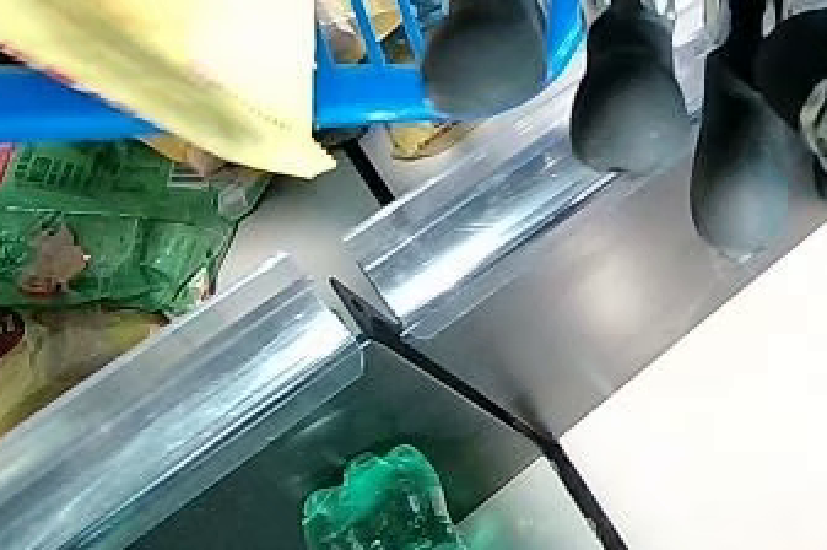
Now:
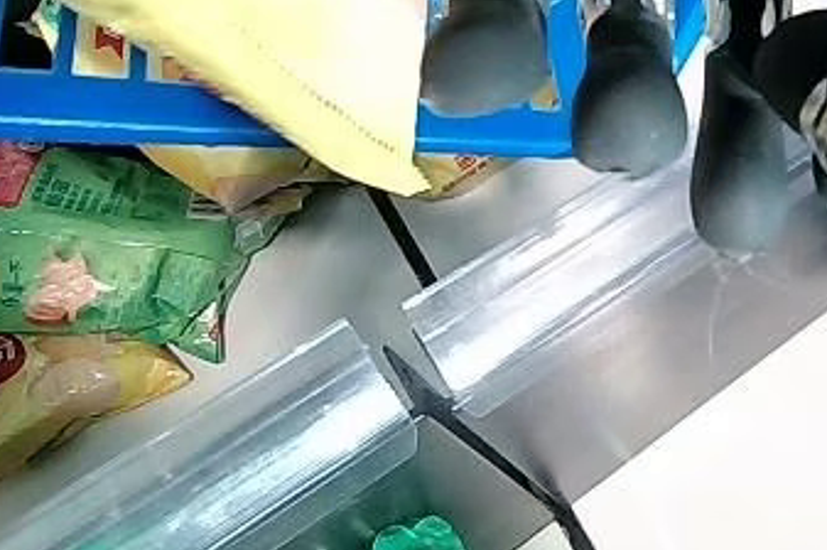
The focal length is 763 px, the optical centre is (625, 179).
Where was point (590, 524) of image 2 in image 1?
[577, 457]
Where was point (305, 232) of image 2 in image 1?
[289, 197]
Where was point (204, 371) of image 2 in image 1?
hidden
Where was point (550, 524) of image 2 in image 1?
[538, 458]
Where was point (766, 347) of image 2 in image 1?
[740, 280]
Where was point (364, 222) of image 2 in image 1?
[345, 185]
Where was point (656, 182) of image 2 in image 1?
hidden
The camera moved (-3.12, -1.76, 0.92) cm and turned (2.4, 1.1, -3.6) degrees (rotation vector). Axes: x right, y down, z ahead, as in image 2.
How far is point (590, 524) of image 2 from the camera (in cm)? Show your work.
Match in image 1: (577, 457)
Lens distortion: small
Corrected for the turn = (577, 457) rotated by (-2.4, -1.1, 3.6) degrees = (543, 490)
Disparity in x = 543 - 590 = -47 px
Pixels from centre = 543 - 625 = -82 px
Depth = (focal length * move right - pixels from centre * move ahead) / disparity = (763 * (-3.12) - (-82) * 0.92) / (-47) = (-2380.56 - (-75.44)) / (-47) = -2305.12 / (-47) = 49.0 cm
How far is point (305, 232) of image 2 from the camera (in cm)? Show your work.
Match in image 1: (289, 197)
Lens distortion: small
Corrected for the turn = (289, 197) rotated by (-2.4, -1.1, 3.6) degrees = (269, 207)
Disparity in x = 269 - 305 = -36 px
Pixels from centre = 269 - 625 = -356 px
Depth = (focal length * move right - pixels from centre * move ahead) / disparity = (763 * (-3.12) - (-356) * 0.92) / (-36) = (-2380.56 - (-327.52)) / (-36) = -2053.04 / (-36) = 57.0 cm
